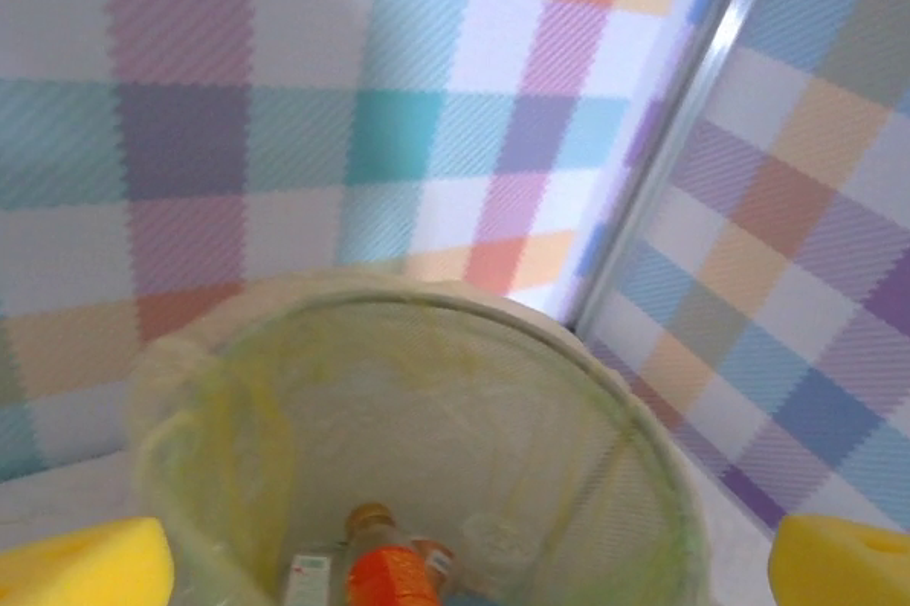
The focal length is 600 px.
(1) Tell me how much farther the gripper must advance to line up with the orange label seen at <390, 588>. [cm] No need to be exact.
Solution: 20 cm
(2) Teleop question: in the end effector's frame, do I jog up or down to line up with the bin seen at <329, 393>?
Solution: down
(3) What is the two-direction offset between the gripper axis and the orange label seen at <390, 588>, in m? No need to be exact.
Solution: left by 0.05 m, down by 0.25 m
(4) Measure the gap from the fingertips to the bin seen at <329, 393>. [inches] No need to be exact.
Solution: 13 in
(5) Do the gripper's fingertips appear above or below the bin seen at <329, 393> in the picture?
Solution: below
